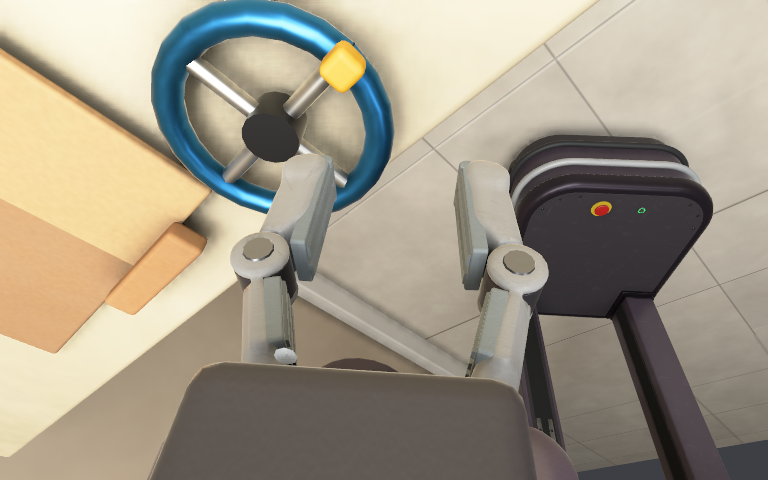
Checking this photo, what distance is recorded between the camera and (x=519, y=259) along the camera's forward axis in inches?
3.68

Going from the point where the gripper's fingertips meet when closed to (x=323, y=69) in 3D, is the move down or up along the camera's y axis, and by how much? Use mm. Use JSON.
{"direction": "up", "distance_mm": 62}

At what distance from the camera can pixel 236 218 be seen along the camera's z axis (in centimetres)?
31.4

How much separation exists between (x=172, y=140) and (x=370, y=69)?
11.5 centimetres

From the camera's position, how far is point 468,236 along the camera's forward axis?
0.10 metres

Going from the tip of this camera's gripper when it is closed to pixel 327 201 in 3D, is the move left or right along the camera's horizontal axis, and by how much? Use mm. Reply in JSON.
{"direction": "left", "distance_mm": 18}

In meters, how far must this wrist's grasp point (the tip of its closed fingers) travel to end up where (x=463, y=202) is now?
0.02

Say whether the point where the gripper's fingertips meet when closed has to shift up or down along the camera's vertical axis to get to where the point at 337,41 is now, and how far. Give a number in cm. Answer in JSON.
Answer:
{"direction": "up", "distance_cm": 7.8}

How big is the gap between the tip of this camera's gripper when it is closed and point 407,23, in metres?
0.13

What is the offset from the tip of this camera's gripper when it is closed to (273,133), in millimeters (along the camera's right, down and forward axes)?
(-59, -44, 104)

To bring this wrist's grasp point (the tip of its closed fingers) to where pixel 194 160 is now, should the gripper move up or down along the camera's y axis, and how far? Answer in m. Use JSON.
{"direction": "up", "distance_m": 0.034}

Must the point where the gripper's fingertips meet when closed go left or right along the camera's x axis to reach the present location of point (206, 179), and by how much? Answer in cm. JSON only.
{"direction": "left", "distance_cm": 10.6}

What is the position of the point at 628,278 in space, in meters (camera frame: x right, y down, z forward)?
(0.711, 0.112, 1.271)

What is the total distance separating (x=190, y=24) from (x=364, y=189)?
115 mm

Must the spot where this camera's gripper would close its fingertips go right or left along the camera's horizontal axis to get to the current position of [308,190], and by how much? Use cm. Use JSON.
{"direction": "left", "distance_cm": 2.2}

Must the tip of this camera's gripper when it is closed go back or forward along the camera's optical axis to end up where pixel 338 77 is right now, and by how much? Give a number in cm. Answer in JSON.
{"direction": "forward", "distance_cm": 6.9}

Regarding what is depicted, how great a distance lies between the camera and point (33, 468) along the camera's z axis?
95.8 cm

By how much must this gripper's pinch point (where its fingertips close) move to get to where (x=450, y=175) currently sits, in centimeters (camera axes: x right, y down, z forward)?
(20.8, -19.4, 126.4)

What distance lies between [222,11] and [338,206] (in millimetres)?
116

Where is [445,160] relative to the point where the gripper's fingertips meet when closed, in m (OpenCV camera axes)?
(0.187, -0.234, 1.224)
